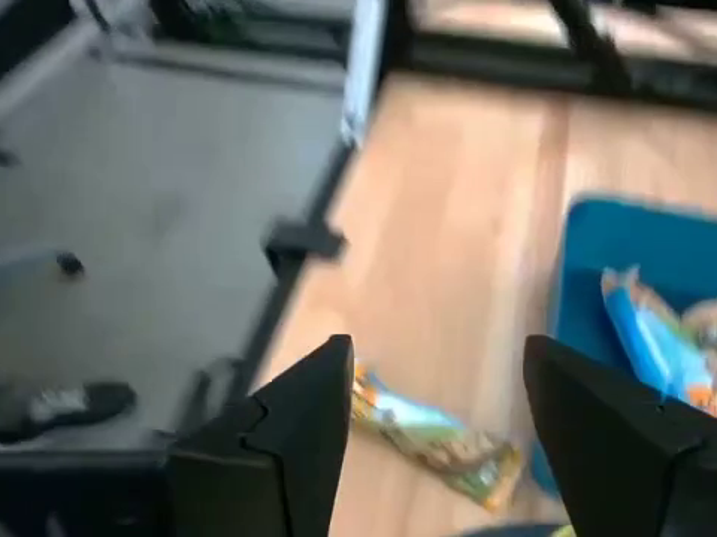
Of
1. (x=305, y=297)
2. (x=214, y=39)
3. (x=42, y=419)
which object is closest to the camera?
(x=305, y=297)

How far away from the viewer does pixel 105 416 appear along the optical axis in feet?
3.755

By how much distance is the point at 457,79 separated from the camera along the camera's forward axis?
19.25 inches

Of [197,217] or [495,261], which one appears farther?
[197,217]

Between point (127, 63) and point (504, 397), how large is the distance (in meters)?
2.288

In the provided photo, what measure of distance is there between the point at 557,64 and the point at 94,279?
1.370 metres

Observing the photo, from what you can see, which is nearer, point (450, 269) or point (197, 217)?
point (450, 269)

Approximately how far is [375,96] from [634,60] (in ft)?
0.855

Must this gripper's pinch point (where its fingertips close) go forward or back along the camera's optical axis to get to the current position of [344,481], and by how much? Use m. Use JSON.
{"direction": "forward", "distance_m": 0.174}

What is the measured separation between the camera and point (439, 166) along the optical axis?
1.393 feet

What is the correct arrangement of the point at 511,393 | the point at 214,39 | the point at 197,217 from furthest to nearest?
1. the point at 197,217
2. the point at 214,39
3. the point at 511,393

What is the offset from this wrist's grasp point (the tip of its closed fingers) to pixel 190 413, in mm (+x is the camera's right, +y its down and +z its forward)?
(-114, 64, 174)

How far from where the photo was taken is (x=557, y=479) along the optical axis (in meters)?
0.088

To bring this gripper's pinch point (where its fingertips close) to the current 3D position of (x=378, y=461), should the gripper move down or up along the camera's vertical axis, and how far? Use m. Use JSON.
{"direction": "down", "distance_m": 0.096}

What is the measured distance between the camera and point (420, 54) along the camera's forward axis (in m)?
0.496

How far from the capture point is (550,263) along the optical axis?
357mm

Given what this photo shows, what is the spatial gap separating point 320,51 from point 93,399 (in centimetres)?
101.3

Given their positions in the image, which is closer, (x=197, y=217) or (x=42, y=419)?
(x=42, y=419)

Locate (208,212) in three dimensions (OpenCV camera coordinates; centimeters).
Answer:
(-46.6, -17.5, 154.7)

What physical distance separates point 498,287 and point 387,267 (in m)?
0.083

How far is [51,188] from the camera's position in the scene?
167.2cm

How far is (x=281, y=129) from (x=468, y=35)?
134.1 centimetres

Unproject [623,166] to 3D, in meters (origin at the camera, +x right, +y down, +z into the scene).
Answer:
(0.234, -0.090, 0.409)

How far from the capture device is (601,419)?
0.237ft

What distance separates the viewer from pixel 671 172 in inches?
15.78

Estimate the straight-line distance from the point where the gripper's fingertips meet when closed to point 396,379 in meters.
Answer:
0.214

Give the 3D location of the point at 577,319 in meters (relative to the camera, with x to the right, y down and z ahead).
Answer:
(0.154, 0.036, 0.328)
